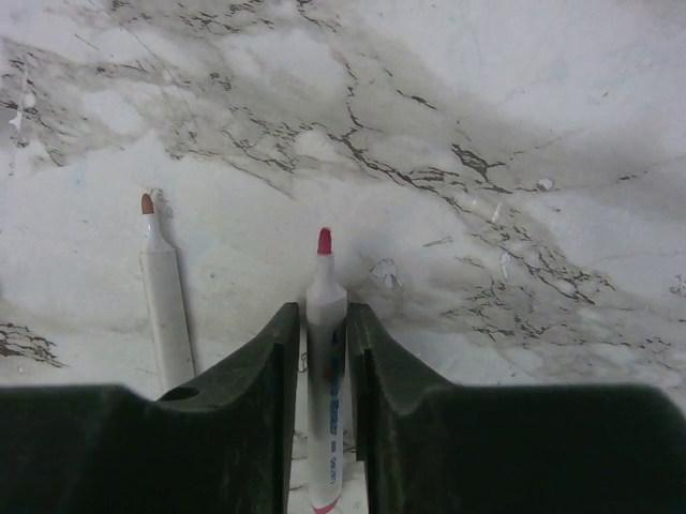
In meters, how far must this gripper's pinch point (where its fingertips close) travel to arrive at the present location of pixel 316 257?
0.019

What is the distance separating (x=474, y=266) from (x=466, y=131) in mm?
45

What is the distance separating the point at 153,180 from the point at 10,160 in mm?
58

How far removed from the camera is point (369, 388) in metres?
0.092

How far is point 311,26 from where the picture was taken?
0.447 feet

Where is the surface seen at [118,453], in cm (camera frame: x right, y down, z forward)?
(-2.0, 1.7, 3.7)

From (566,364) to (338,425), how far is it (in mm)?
84

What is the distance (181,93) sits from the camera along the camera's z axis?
14.5 cm

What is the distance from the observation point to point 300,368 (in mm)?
158

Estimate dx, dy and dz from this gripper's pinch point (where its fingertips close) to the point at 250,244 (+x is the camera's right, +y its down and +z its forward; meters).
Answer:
(-0.027, -0.023, 0.003)

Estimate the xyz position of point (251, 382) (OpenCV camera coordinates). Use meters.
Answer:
(-0.018, 0.023, 0.079)

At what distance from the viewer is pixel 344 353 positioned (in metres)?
0.147

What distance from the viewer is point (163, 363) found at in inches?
6.23

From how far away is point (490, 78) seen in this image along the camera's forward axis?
0.133 metres

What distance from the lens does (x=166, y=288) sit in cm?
15.4

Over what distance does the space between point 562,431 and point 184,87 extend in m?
0.152

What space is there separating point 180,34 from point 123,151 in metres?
0.045

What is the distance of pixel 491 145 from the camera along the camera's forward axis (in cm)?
13.7

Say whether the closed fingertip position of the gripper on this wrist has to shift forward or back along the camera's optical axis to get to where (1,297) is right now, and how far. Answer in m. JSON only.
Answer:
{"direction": "forward", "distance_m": 0.019}

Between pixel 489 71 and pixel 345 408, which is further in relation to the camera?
pixel 345 408

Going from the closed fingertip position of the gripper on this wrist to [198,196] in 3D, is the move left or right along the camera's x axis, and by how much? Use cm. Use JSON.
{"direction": "left", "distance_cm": 4.6}

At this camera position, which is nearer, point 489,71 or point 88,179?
point 489,71

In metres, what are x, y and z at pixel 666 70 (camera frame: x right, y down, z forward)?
(0.098, -0.058, 0.127)
